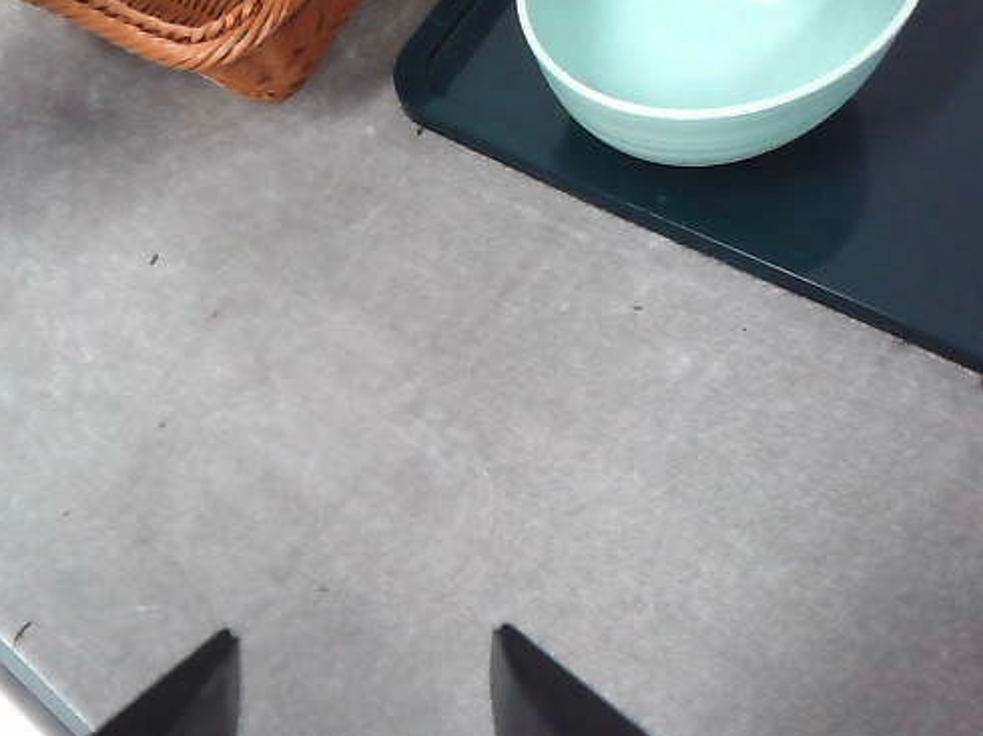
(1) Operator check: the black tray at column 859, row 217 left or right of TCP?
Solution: right
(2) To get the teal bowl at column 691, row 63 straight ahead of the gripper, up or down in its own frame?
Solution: up
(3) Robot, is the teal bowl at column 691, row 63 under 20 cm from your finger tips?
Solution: no
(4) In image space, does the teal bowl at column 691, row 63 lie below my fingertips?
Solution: no
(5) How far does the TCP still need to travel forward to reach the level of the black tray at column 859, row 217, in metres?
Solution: 0.197 m
